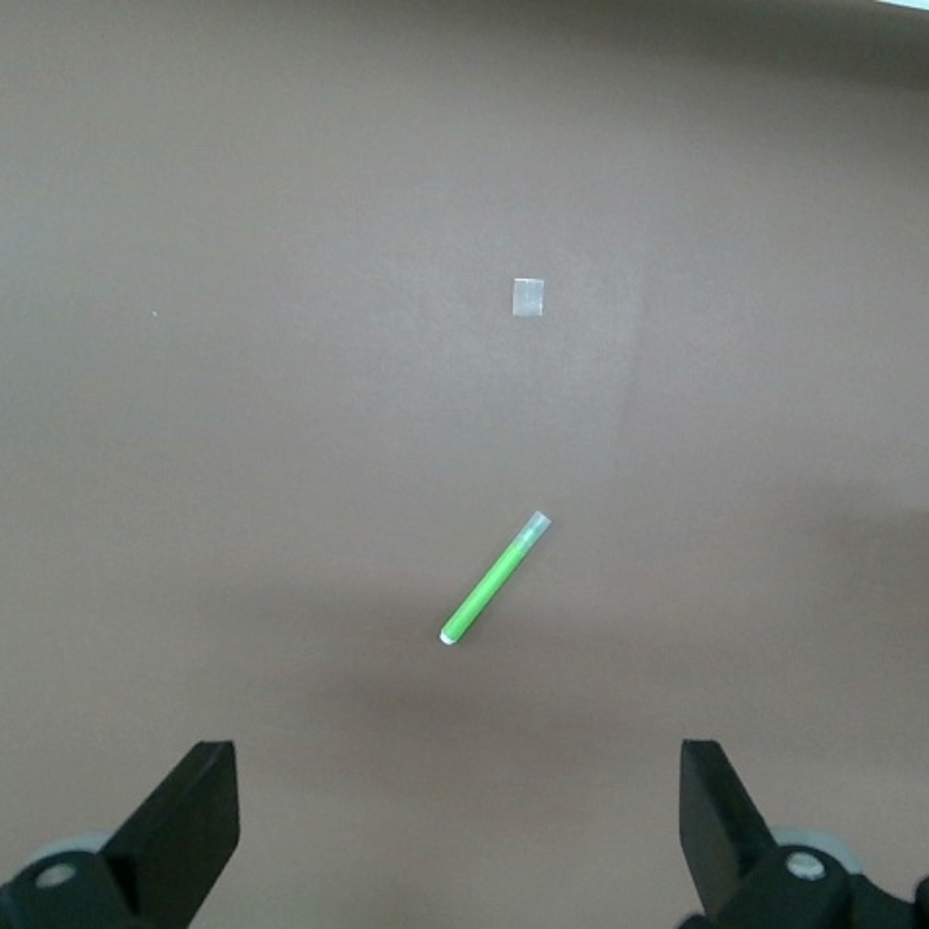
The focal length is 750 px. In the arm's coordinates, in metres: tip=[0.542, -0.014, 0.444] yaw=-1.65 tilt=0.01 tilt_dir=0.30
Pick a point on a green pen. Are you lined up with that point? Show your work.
Green pen: pixel (537, 523)
Spot straight below the gripper: (498, 508)
Error right in the image ≈ 0.031 m
Error up in the image ≈ -0.013 m
Image right, in the arm's axes = (cos(yaw), sin(yaw)) = (cos(-1.65), sin(-1.65)) = (-0.079, -0.997)
Image up, in the arm's axes = (-sin(yaw), cos(yaw)) = (0.997, -0.079)
Move = error right * image right + error up * image up = 0.031 * (-0.079, -0.997) + (-0.013) * (0.997, -0.079) = (-0.015, -0.030) m
Target = tip + move = (0.542, -0.014) + (-0.015, -0.030) = (0.527, -0.044) m
Distance to move = sqrt((-0.015)^2 + (-0.030)^2) = 0.034 m
Lined up (within 0.02 m)? 0.034 >= 0.02, so no
